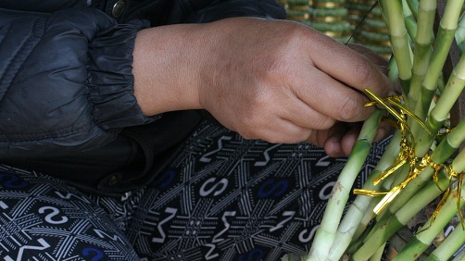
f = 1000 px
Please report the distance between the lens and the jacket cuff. 66.6 cm
